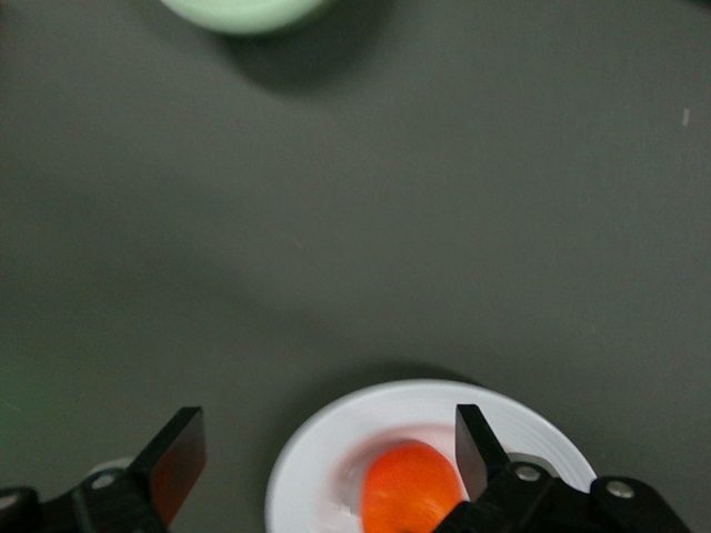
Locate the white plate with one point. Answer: (323, 448)
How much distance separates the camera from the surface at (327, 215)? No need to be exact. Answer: ~279 mm
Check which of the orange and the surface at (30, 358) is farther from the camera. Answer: the surface at (30, 358)
